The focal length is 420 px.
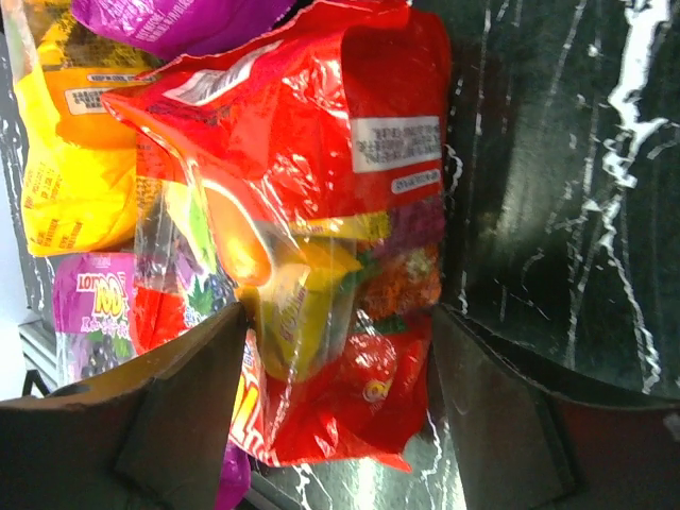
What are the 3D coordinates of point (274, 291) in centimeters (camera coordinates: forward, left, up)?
(12.1, 2.0, -0.9)

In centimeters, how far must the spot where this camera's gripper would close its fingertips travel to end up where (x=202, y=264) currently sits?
6.2

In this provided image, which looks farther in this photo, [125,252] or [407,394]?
[125,252]

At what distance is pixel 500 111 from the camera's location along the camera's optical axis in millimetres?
134

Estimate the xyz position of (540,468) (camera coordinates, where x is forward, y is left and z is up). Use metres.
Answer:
(0.065, -0.031, -0.033)

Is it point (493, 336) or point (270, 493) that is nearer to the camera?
point (493, 336)

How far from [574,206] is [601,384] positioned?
0.07 m

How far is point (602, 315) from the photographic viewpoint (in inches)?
4.95

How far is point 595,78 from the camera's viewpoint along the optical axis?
0.12m

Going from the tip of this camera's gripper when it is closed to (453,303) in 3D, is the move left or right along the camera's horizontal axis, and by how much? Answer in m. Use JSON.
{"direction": "right", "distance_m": 0.043}

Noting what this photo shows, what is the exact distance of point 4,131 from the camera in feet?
1.55

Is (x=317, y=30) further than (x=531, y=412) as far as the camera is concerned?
Yes

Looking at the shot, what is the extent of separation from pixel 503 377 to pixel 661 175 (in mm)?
77

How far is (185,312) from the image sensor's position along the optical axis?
179 millimetres

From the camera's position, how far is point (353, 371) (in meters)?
0.14

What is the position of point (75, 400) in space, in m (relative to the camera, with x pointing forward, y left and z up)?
(0.065, 0.042, -0.022)

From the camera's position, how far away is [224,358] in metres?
0.11

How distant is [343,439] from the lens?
135mm

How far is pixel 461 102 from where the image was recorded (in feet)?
0.46

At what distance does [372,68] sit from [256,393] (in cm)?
10.5

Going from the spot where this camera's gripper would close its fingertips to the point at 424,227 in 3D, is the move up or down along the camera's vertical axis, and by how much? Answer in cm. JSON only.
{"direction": "up", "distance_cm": 2.9}

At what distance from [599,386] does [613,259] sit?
0.06 metres

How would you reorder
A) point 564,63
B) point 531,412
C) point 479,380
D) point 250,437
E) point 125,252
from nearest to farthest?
point 531,412 → point 479,380 → point 564,63 → point 250,437 → point 125,252

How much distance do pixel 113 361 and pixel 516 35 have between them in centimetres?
26.5

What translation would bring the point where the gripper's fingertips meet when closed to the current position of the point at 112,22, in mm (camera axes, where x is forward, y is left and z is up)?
(3, 84, 107)

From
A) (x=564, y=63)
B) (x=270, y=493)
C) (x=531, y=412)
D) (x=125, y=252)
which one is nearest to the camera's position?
(x=531, y=412)

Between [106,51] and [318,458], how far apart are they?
208 mm
